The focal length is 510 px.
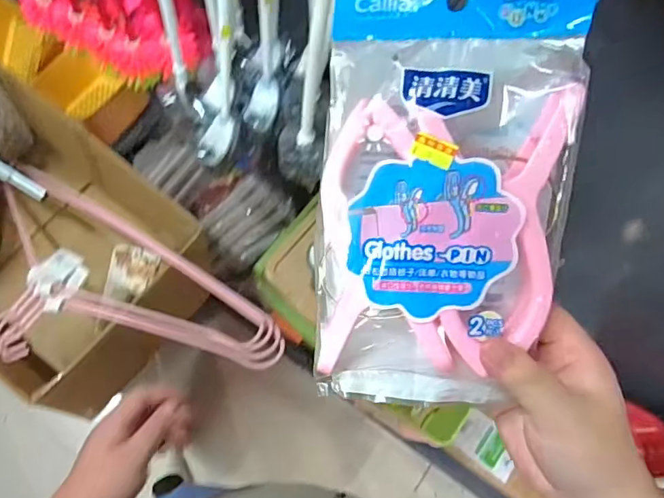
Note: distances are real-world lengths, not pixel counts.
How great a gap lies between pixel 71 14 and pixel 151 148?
1.381 feet

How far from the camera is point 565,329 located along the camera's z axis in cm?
30.5

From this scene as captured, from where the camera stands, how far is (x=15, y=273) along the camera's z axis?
101.8 cm

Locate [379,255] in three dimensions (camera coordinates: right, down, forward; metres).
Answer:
(0.024, 0.005, 0.281)

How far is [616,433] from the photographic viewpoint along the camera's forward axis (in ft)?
0.942

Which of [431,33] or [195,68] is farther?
[195,68]

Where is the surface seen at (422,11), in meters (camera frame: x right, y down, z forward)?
(0.042, -0.115, 0.274)

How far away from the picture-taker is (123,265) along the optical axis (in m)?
1.051

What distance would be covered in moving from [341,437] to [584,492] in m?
1.192

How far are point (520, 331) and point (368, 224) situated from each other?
0.102m

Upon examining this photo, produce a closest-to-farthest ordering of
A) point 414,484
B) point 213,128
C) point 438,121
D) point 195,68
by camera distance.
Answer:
point 438,121, point 213,128, point 195,68, point 414,484

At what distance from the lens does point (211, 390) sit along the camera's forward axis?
4.744 feet

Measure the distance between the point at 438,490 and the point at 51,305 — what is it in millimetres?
1100

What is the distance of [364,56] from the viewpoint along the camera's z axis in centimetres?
28.1

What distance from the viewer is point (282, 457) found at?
4.562ft

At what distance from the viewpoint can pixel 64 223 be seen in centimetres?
113.0

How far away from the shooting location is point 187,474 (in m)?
1.295

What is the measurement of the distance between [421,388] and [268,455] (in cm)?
122.4

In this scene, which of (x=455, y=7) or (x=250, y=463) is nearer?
(x=455, y=7)

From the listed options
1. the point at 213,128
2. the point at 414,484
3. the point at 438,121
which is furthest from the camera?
the point at 414,484

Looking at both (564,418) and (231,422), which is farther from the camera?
(231,422)

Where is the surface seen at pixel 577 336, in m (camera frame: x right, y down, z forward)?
(0.136, 0.052, 0.302)

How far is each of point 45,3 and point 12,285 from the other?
564mm
